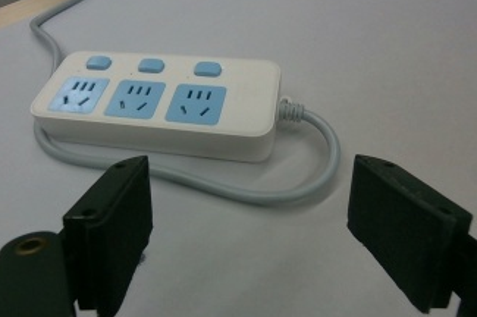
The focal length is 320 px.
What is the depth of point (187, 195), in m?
0.201
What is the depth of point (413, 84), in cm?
24.6
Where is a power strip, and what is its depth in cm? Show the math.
Location: (190, 106)
Endpoints: (38, 94), (276, 112)
Size in pixels = sqrt((276 - 38)^2 + (112 - 94)^2) = 239 px
Real size ≈ 16.7 cm
Distance from the camera = focal length * real size / size in pixels = 320 * 16.7 / 239 = 22.4 cm
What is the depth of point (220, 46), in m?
0.290
